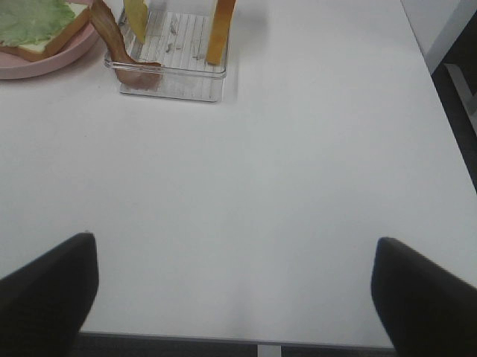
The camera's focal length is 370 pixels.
[INFO] left-right and up-down from the gripper's centerline to the plate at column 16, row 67: 0.24 m left, 0.03 m up
[INFO] tool tip to the plate along axis: 0.32 m
